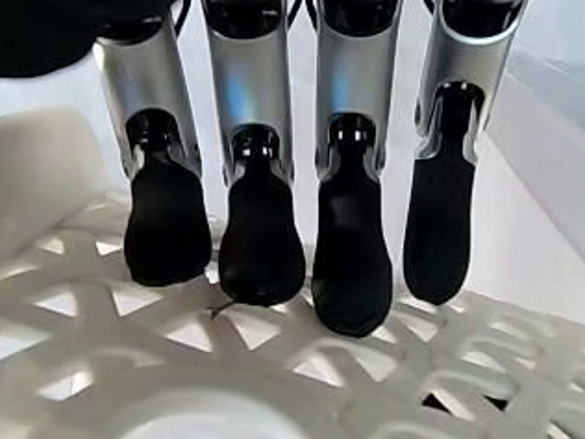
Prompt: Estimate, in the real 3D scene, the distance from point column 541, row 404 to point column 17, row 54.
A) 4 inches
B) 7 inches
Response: A) 4 inches

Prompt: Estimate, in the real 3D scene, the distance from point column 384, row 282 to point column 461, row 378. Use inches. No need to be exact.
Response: 1 inch

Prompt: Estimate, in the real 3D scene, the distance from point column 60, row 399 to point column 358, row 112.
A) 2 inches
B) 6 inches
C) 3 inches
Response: C) 3 inches

